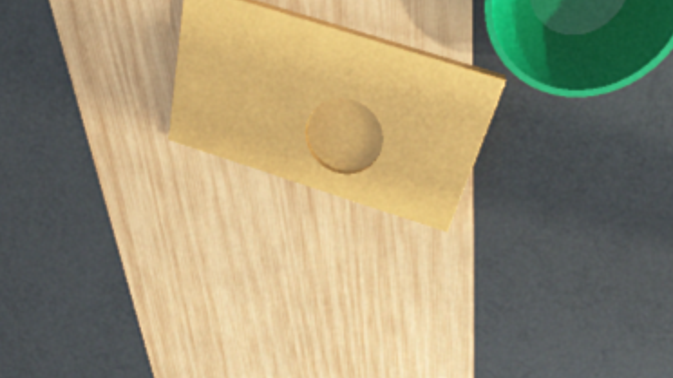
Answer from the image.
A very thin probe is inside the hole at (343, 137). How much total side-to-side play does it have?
5cm
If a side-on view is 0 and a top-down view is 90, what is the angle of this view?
62°
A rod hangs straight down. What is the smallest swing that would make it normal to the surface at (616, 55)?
67°
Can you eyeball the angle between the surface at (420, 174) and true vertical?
90°
